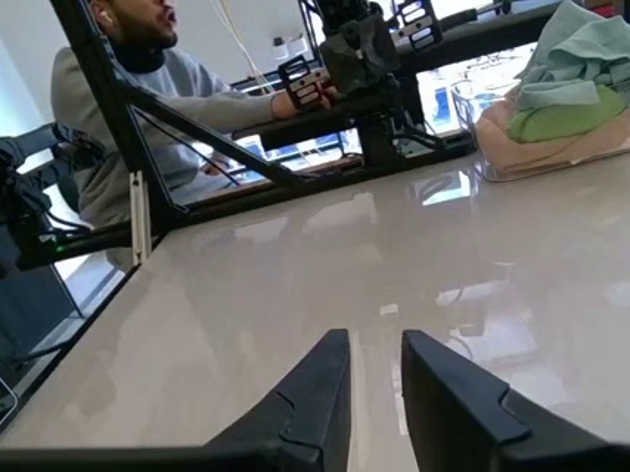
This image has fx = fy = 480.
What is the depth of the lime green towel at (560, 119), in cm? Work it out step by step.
True span ≈ 13.2 cm
Edges: (510, 136), (623, 99)
Span in pixels = sqrt((623 - 510)^2 + (136 - 99)^2) = 119 px
Depth = focal length * true span / span in pixels = 480 * 13.2 / 119 = 53.2 cm
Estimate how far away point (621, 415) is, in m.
0.259
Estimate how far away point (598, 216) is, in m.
0.452
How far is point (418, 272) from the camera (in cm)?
45.1
